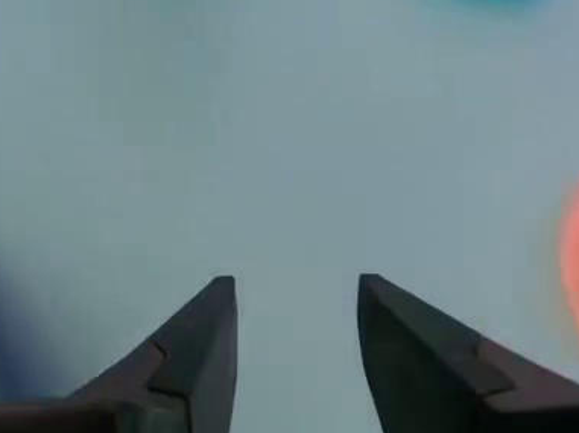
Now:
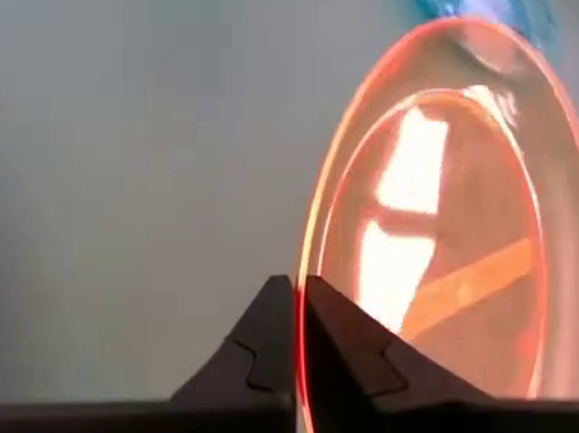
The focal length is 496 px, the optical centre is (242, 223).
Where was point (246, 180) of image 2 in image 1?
[321, 208]
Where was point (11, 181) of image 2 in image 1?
[109, 283]
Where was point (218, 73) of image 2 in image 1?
[265, 110]
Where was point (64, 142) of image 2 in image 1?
[144, 230]
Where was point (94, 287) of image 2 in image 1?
hidden
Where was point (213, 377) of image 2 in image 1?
on the gripper
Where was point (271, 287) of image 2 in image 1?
on the gripper
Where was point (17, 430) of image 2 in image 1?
on the gripper
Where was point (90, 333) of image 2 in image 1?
hidden
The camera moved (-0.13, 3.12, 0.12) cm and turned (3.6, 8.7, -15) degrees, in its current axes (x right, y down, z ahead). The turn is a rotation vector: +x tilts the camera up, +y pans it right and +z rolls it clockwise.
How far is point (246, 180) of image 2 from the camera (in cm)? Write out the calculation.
Same point in image 1: (321, 208)
Lens distortion: small
Without the rotation = (321, 208) rotated by (-3.6, -8.7, 15) degrees = (243, 250)
Shift in y = 250 − 180 = 70 px
Pixels from centre = 250 − 223 = 27 px
Depth = (focal length × move down − pixels from centre × move ahead) / shift = (496 × 3.12 − 27 × 0.12) / 70 = (1547.52 − 3.24) / 70 = 1544.28 / 70 = 22.1 cm
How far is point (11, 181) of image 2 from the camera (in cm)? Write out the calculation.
Same point in image 1: (109, 283)
Lens distortion: small
Without the rotation = (109, 283) rotated by (-3.6, -8.7, 15) degrees = (7, 270)
Shift in y = 270 − 181 = 89 px
Pixels from centre = 270 − 223 = 47 px
Depth = (focal length × move down − pixels from centre × move ahead) / shift = (496 × 3.12 − 47 × 0.12) / 89 = (1547.52 − 5.64) / 89 = 1541.88 / 89 = 17.3 cm
